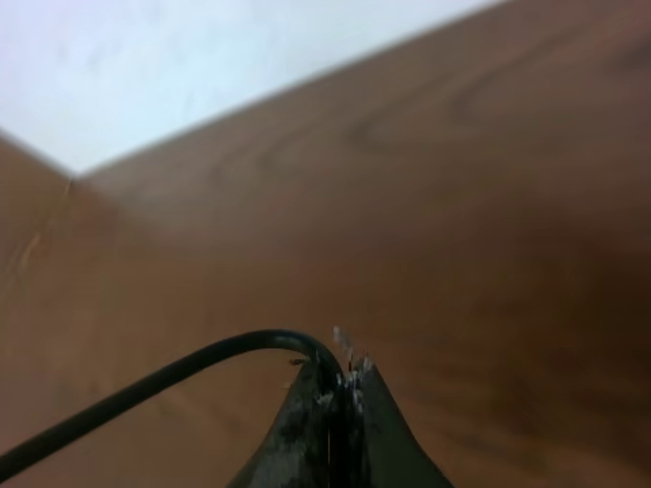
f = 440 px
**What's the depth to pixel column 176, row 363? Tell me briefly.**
Seen from the camera, pixel column 176, row 363 lies at a depth of 36.3 cm.

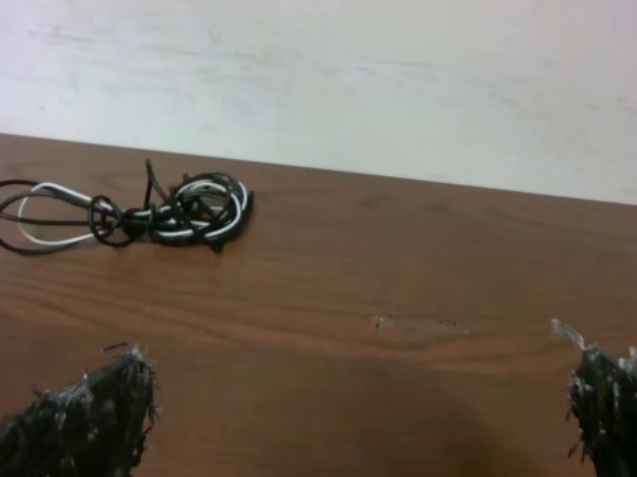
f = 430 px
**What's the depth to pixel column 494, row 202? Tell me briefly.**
Seen from the camera, pixel column 494, row 202 lies at a depth of 56.7 cm.

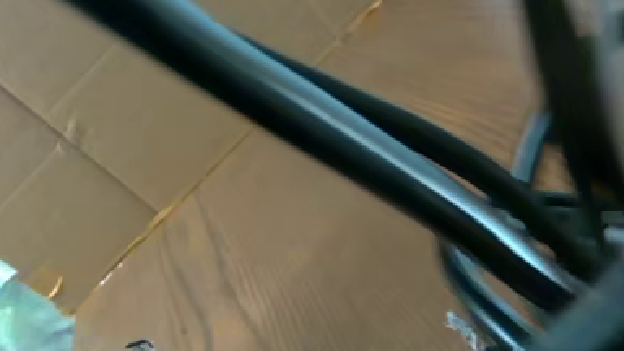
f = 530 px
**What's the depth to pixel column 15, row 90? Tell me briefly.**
Seen from the camera, pixel column 15, row 90 lies at a depth of 69.8 cm.

